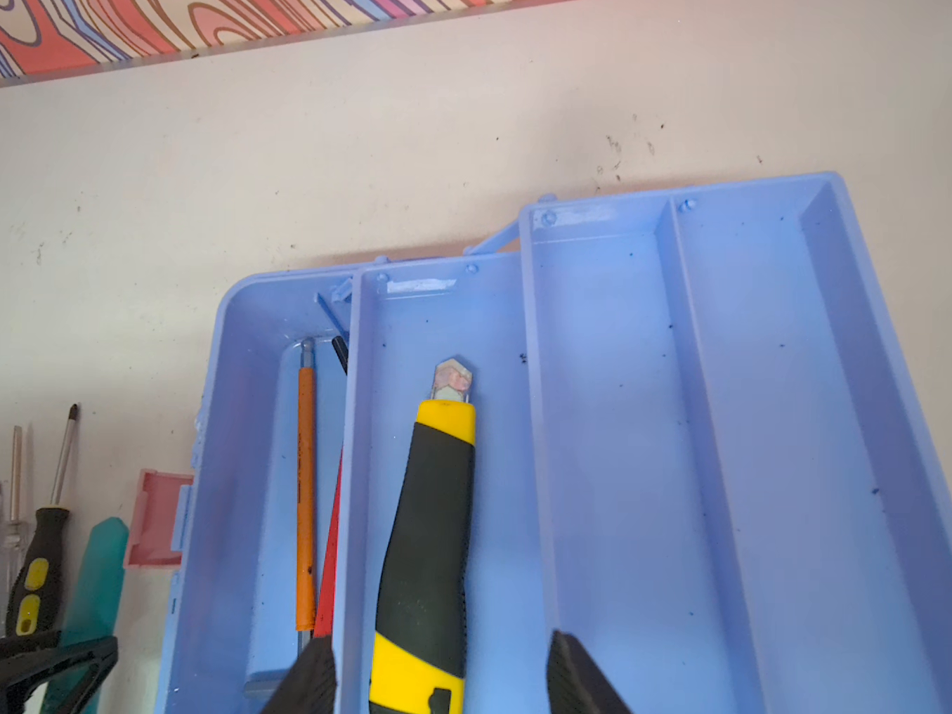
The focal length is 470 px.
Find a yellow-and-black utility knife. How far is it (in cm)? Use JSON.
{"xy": [415, 698], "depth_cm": 18.4}
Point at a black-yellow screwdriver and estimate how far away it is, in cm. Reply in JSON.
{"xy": [36, 595], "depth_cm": 30.1}
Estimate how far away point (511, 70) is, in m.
0.41
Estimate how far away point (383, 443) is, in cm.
23.7
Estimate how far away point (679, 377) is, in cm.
19.1
